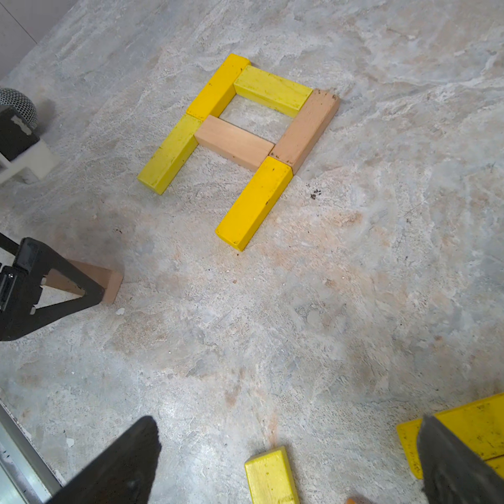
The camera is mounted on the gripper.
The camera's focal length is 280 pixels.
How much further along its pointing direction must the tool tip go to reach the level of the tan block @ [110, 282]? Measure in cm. 18.7 cm
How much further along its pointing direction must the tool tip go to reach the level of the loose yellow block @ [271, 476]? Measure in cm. 5.6 cm
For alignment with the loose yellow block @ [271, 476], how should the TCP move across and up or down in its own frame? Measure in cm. 0.9 cm left and 12.8 cm down
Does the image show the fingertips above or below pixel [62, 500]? Above
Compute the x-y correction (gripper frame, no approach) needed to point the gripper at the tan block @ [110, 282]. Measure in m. 0.178 m left and 0.054 m down
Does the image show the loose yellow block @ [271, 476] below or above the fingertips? Below
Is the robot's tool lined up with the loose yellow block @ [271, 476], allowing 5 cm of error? No
